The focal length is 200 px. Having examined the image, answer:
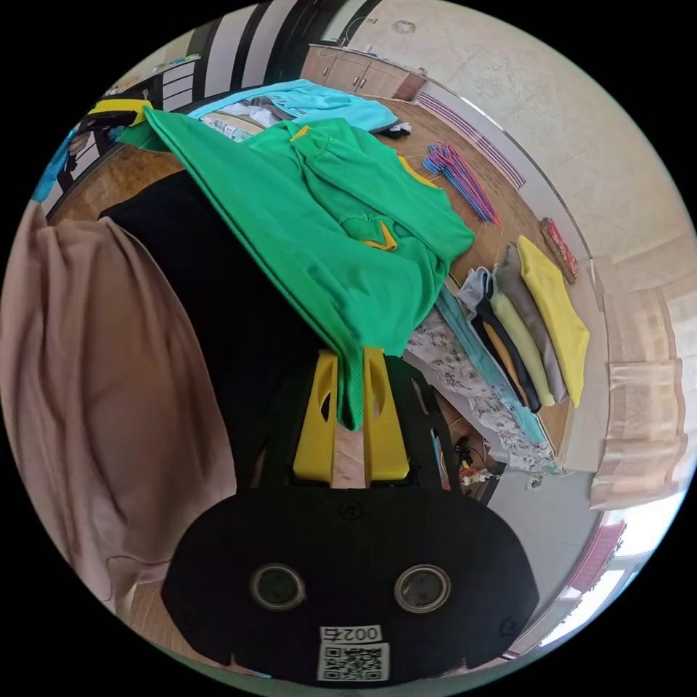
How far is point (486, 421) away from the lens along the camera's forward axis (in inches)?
29.68

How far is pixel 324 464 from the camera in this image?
0.061 m

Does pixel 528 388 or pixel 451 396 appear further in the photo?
pixel 451 396

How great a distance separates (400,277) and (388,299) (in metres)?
0.063

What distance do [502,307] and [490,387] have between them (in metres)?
0.355

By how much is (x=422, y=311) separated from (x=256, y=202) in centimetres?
35.1

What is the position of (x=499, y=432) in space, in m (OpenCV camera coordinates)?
(0.726, 0.389, 0.795)

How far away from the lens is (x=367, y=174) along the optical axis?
1.240ft

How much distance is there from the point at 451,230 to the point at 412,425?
22.95 inches

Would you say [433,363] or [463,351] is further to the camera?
[433,363]

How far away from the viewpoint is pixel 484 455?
3.871ft

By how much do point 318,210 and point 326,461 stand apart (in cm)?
39.7

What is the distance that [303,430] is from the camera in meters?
0.071

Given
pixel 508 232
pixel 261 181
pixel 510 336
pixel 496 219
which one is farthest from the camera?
pixel 508 232

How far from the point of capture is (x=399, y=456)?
0.209 feet

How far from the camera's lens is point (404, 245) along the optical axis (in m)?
0.384

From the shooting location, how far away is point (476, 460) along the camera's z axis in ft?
3.735

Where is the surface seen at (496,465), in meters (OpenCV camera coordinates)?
(1.137, 0.877, 1.203)

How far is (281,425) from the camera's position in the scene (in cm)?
7.2

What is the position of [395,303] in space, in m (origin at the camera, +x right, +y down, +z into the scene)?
(0.066, -0.074, 0.292)

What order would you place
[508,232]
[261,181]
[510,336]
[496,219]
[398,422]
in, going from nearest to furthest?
1. [398,422]
2. [261,181]
3. [510,336]
4. [496,219]
5. [508,232]

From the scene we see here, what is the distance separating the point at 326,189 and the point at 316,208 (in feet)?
0.299

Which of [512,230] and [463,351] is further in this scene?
[512,230]
